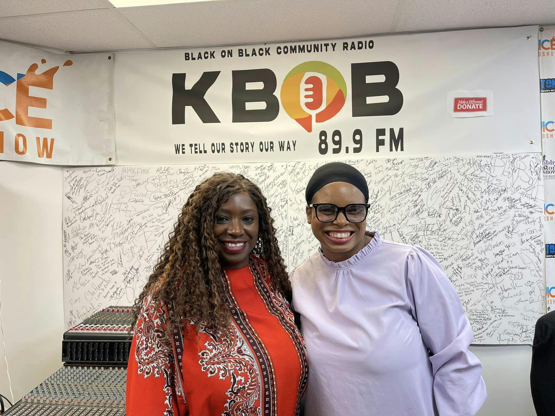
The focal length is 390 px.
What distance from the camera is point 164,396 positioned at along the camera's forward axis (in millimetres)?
1143

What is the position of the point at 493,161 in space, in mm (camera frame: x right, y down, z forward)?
(1467, -319, 2646)

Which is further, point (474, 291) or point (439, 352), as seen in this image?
point (474, 291)

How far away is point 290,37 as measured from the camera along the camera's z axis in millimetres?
2717

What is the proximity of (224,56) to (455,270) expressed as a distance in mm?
2222

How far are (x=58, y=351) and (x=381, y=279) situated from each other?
8.77 ft

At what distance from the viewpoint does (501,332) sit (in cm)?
264

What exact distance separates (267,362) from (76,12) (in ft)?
7.54

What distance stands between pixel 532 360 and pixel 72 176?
305 cm

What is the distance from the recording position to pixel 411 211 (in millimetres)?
2703

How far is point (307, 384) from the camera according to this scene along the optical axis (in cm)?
136

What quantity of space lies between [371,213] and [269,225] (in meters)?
1.43

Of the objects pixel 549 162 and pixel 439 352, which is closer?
pixel 439 352

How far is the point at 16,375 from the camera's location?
271 cm

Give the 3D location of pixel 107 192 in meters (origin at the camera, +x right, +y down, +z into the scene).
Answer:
(-1.28, -0.12, 2.94)

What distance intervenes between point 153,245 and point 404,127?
2.00 meters

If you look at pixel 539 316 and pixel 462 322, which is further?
pixel 539 316

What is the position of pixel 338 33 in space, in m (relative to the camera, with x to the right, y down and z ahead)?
(0.42, -1.20, 2.68)

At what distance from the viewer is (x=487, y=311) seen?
8.68 feet

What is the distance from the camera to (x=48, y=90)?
2867 millimetres

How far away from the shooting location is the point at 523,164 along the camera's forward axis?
2625 millimetres
